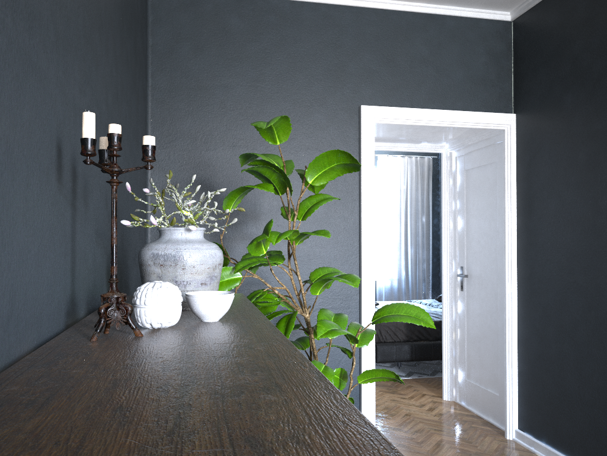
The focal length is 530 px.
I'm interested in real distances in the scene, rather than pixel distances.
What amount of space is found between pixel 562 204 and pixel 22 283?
10.2ft

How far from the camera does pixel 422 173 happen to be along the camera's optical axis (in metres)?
8.51

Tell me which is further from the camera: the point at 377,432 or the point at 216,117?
the point at 216,117

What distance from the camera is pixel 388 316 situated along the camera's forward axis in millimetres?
2189

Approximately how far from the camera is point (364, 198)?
346 cm

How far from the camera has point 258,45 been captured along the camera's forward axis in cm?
338

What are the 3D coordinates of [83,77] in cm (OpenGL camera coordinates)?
(-58, 42, -139)

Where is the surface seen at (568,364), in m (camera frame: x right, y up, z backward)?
(1.60, -0.77, -3.17)

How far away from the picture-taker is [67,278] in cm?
123

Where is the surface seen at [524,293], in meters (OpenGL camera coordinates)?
(1.51, -0.39, -3.60)

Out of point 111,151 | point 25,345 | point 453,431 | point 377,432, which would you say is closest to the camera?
point 377,432

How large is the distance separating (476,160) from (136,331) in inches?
147

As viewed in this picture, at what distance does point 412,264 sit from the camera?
841cm

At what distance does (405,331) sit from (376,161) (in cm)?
378

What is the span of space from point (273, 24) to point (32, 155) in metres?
2.74

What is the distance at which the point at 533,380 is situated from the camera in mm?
3500

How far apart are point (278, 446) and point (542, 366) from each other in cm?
339

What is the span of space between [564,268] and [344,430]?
3106mm

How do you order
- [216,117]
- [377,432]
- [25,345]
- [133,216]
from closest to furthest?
1. [377,432]
2. [25,345]
3. [133,216]
4. [216,117]

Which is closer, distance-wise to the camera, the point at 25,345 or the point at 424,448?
the point at 25,345

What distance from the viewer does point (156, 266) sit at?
144 cm

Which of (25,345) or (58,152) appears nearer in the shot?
(25,345)

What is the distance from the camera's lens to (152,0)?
325cm
